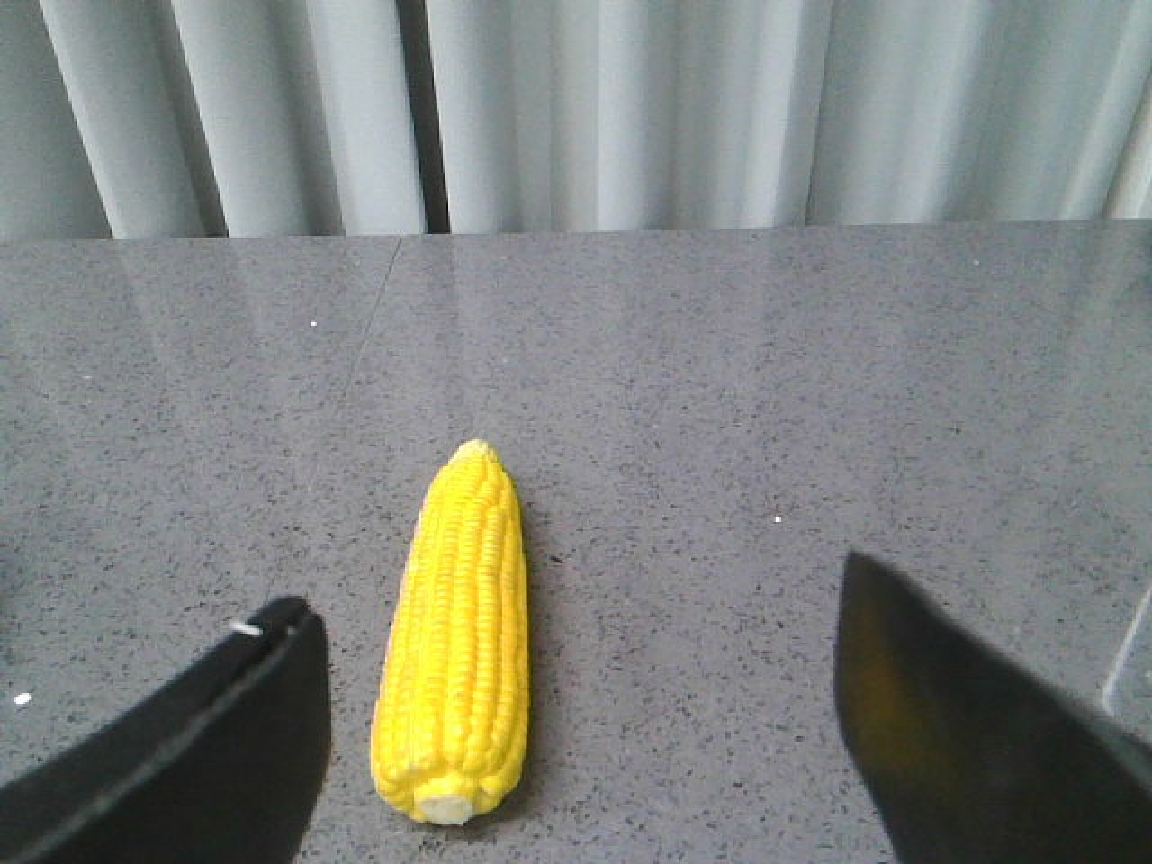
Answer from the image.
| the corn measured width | 1.9 in |
